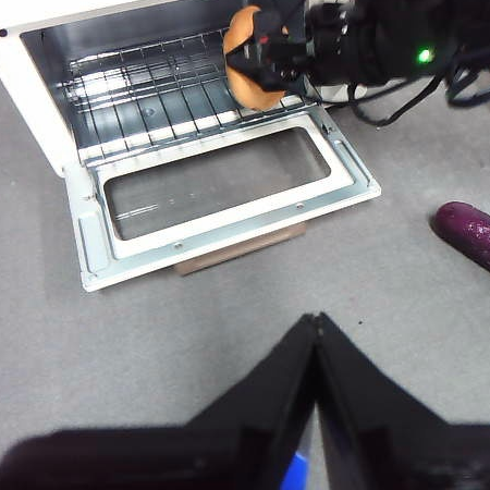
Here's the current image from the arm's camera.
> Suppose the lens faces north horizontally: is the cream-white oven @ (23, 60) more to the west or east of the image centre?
West
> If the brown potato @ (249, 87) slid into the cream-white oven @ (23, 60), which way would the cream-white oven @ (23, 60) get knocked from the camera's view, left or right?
Left
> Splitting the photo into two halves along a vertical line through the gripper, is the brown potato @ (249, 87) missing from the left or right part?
Right
